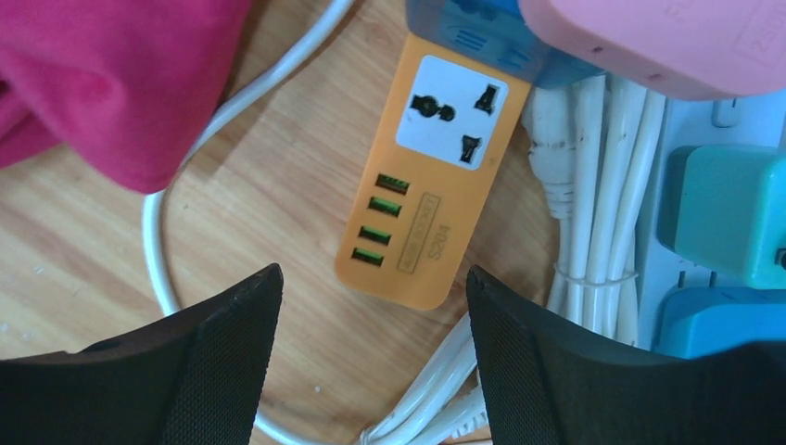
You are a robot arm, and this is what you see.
In this photo, which edge of the pink adapter faces toward the orange power strip: right or left?
Left.
Dragging both straight at the camera, does the pink adapter reach it after the orange power strip?
No.
Reading this image like a line of Arabic text, which would you reach first, the orange power strip or the pink adapter?
The pink adapter.
Does the pink adapter fall short of being as close to the camera as the orange power strip?
No.
Where should a robot be, right or left of the red cloth at pixel <116, 65>, to push it away from the side edge of the picture it's nearest?
Left.
